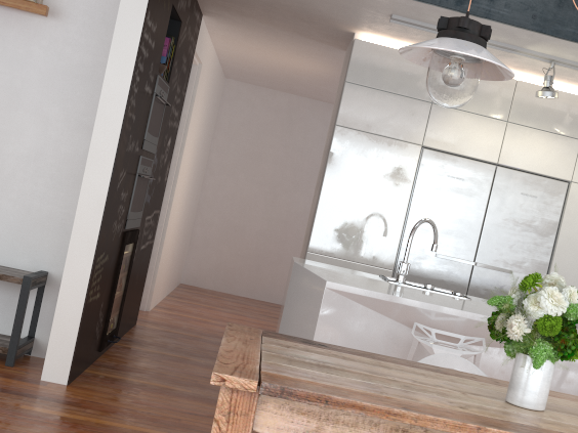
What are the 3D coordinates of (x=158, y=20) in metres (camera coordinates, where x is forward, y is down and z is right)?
(5.31, -1.10, -0.73)

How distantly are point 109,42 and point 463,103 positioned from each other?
10.3 feet

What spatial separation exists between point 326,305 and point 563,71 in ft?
8.92

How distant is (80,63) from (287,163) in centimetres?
573

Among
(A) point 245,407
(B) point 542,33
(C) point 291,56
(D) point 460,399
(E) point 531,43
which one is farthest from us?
(C) point 291,56

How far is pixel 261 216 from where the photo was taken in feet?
36.3

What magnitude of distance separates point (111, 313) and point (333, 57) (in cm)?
319

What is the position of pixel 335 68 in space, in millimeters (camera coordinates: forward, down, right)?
(8335, -1343, 429)

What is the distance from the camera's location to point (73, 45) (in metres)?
5.44

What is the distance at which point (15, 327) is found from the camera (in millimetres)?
5078

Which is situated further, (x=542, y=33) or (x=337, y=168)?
(x=337, y=168)

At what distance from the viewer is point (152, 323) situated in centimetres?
756

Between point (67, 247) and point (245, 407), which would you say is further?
point (67, 247)

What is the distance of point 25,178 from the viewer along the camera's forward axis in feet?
17.9

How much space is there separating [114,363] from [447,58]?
361 centimetres

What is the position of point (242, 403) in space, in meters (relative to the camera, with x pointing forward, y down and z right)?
(2.39, 0.49, -0.12)

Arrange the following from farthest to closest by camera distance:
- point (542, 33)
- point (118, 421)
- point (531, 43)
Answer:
point (531, 43) → point (542, 33) → point (118, 421)

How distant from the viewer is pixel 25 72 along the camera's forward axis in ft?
17.8

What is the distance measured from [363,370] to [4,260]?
3187 millimetres

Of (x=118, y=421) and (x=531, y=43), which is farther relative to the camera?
(x=531, y=43)

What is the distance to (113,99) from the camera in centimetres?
491

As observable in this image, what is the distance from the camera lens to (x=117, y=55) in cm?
491

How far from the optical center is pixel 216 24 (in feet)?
24.9
